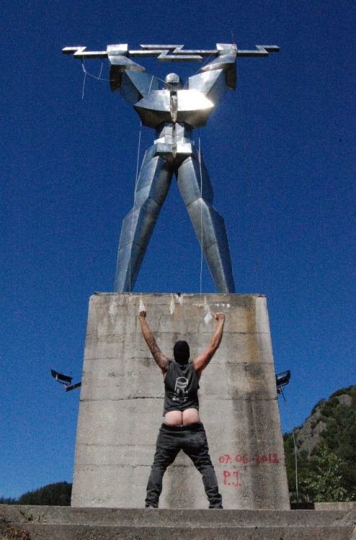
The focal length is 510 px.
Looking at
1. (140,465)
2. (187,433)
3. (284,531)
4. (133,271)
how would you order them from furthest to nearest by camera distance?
(133,271)
(140,465)
(187,433)
(284,531)

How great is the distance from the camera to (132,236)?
30.1 feet

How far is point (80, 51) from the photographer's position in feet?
36.4

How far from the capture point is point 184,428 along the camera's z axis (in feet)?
13.1

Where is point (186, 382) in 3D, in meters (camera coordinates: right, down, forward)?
(0.07, 0.91, 4.11)

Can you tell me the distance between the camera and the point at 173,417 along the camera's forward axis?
4.02m

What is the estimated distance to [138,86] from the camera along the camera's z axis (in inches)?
414

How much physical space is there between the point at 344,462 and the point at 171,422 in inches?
1586

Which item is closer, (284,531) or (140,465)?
(284,531)

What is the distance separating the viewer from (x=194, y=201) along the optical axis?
9.63 m

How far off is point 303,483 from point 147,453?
33.4m

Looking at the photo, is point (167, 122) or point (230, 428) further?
point (167, 122)

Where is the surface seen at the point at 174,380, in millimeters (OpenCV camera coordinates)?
(-32, 903, 4156)

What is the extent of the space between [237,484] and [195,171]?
5.95 metres

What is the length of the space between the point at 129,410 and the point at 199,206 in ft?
14.6

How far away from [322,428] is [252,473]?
6125 centimetres

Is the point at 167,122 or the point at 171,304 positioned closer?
the point at 171,304

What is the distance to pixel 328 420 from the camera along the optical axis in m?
62.6

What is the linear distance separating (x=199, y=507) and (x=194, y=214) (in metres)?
5.29

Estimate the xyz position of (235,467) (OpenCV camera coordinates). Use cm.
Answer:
(68, 236, 607)

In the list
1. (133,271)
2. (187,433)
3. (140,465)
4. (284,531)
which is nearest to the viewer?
(284,531)

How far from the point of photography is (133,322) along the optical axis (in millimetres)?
6934

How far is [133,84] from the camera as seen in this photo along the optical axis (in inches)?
414
